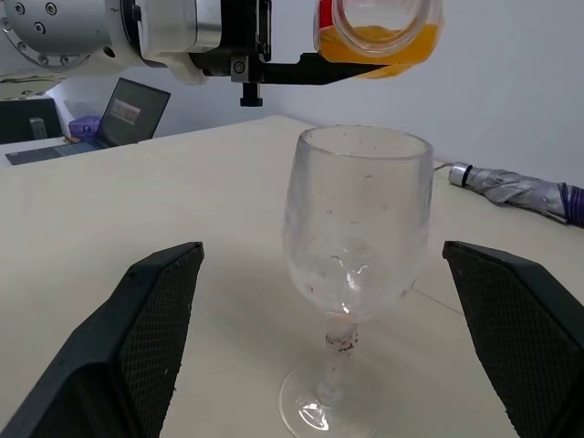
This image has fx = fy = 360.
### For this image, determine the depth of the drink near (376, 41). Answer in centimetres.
about 15.8 cm

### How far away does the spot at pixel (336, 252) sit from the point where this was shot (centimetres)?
about 15.9 cm

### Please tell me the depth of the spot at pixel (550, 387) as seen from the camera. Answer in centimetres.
about 6.3 cm

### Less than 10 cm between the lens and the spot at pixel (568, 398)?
yes

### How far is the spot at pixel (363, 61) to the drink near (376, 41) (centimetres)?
about 1.3 cm

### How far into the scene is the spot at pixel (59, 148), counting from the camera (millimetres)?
about 951 mm

